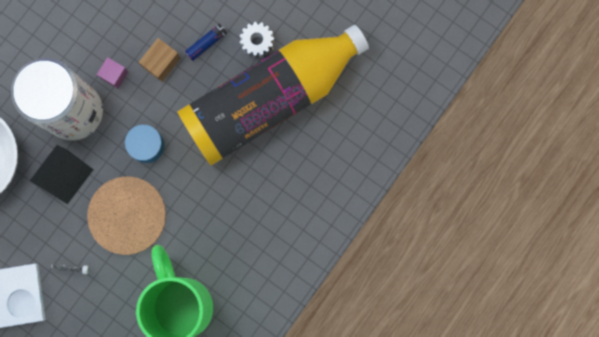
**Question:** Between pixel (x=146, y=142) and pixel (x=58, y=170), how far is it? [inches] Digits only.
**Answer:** 3.9

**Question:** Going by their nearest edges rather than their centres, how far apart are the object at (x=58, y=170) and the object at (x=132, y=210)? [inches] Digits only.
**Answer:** 0.7

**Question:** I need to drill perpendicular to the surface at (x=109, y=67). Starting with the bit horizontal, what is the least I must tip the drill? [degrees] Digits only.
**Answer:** 90

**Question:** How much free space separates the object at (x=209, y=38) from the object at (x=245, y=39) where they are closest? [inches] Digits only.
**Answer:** 0.6

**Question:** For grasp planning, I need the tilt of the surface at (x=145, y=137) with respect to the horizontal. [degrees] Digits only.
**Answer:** 0

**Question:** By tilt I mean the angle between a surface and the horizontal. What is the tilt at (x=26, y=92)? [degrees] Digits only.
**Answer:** 0

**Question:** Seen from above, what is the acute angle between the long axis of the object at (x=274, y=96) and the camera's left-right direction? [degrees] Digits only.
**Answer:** 32

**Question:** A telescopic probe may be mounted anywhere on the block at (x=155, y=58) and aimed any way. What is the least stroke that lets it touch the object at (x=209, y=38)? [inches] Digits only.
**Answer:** 0.3

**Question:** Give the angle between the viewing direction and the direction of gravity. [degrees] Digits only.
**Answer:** 7

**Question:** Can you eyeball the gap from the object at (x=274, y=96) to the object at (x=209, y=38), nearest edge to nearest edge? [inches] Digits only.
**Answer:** 2.0

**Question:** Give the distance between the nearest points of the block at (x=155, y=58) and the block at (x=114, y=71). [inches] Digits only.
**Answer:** 0.6

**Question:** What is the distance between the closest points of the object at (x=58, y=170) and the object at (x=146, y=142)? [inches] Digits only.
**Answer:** 1.8

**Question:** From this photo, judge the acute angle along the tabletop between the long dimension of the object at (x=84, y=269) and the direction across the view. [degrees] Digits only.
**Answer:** 5

